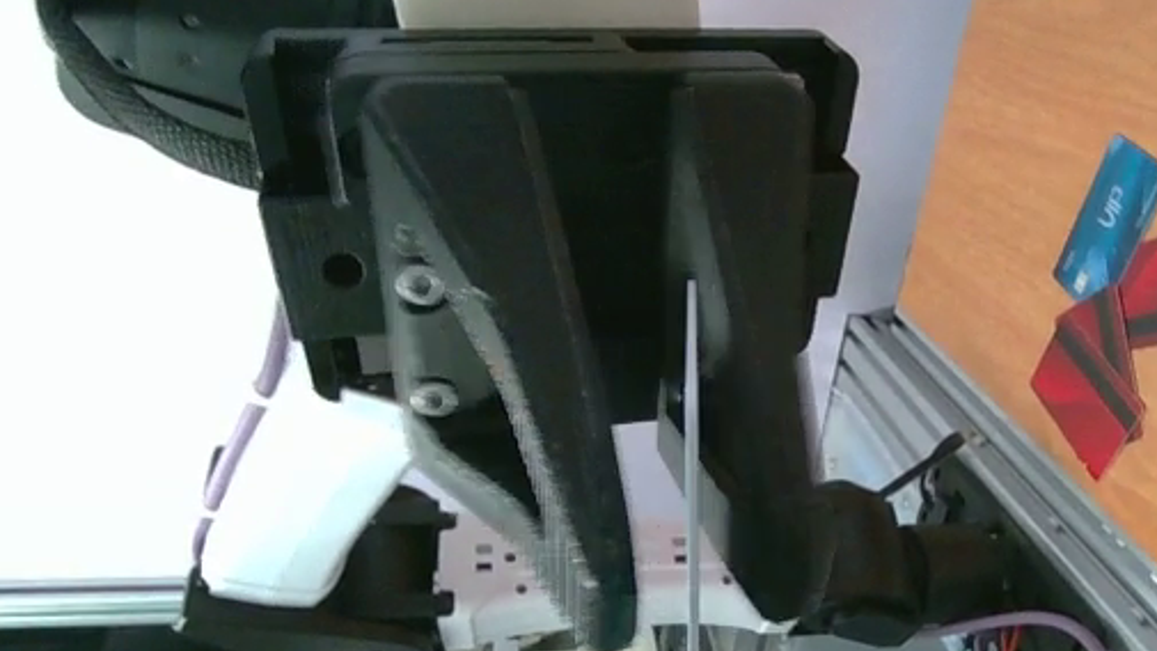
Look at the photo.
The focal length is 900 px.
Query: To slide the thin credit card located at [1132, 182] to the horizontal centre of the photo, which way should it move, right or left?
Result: left
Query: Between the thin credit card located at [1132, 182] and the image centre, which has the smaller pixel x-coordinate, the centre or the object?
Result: the centre
